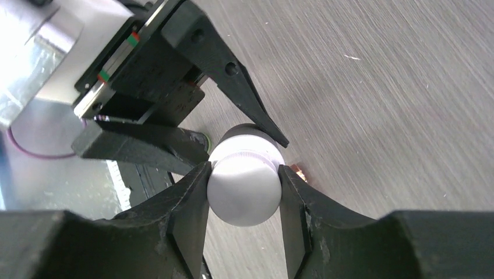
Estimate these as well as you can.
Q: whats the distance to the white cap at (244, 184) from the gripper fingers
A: 2.2 centimetres
